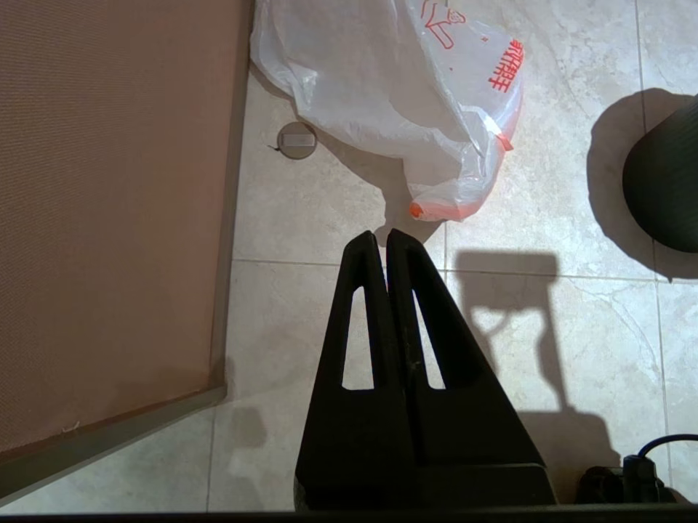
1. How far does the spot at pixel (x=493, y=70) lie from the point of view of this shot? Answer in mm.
about 665 mm
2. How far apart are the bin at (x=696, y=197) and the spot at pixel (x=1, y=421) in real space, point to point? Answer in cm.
about 70.7 cm
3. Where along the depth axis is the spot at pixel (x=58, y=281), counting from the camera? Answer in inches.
about 11.8 in
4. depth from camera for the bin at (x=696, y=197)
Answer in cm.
about 57.3 cm
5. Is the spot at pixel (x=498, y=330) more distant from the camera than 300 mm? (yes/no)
yes
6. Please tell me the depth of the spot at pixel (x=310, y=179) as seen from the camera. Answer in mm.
about 708 mm
